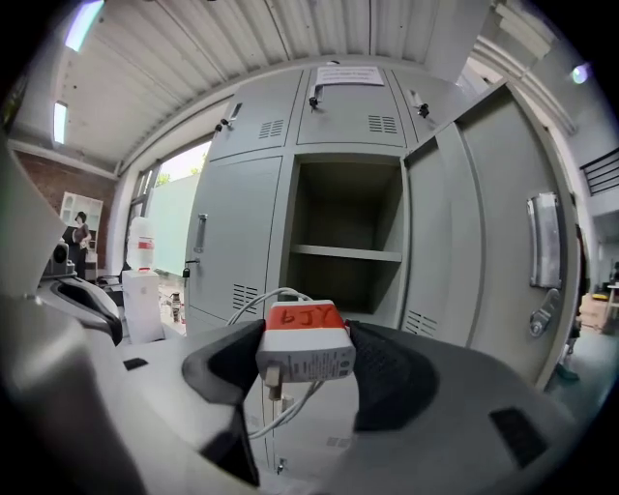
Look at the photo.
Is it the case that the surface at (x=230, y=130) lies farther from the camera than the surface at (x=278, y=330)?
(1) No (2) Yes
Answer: (2)
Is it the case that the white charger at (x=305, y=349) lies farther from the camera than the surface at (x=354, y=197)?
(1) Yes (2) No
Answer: (2)
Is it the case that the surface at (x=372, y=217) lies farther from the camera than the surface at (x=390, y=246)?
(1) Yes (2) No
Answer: (1)
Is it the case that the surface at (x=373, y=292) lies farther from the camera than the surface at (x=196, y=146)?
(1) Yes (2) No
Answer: (2)
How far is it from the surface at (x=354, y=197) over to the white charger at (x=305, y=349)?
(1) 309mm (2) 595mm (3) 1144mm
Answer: (2)
